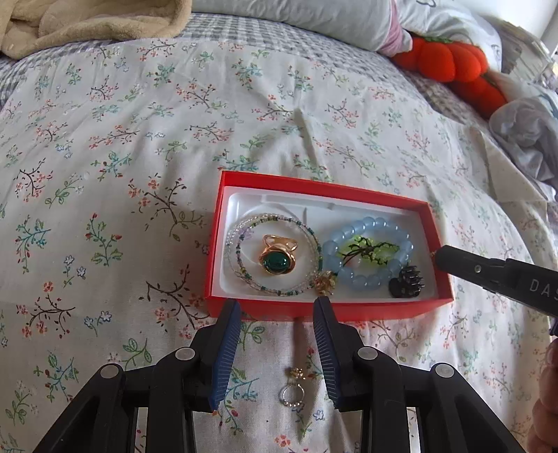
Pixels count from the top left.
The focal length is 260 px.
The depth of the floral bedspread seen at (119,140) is 23.2 cm.
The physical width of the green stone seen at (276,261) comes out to 1.7 cm.
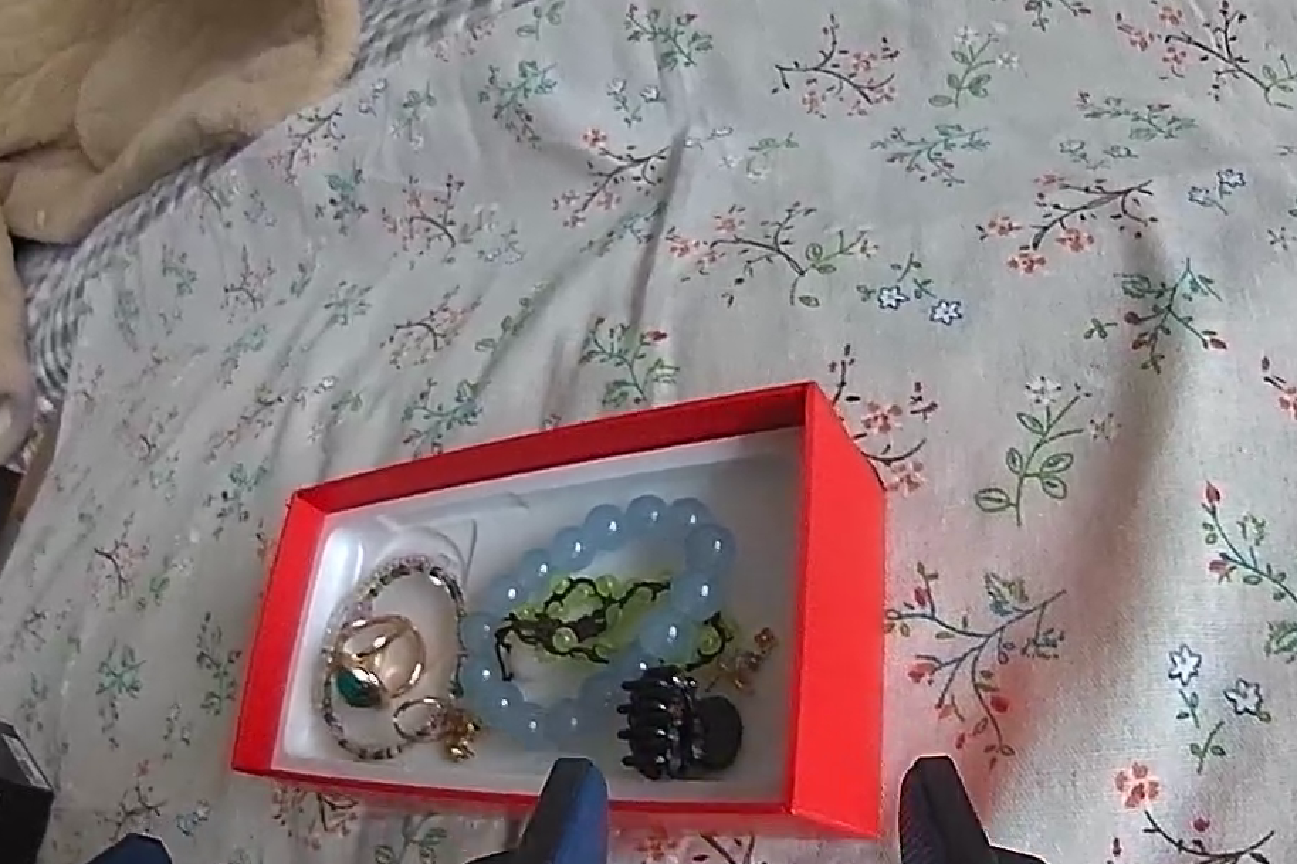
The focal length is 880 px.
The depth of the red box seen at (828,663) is 17.8 cm.
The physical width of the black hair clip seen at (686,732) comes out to 2.5 cm.
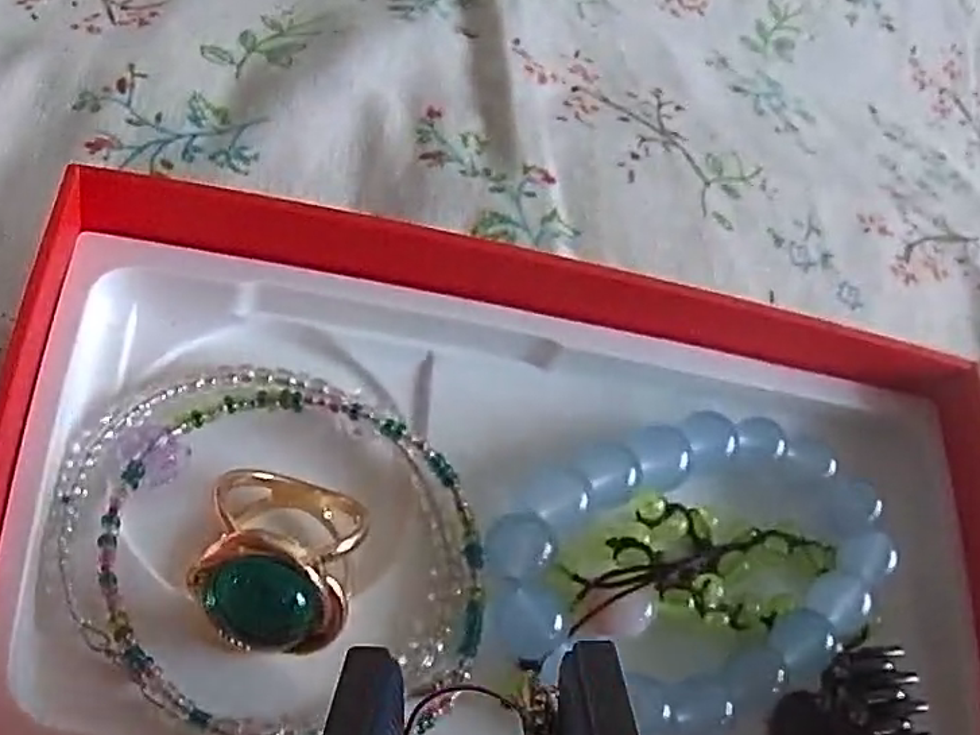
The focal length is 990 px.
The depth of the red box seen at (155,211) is 15.3 cm.
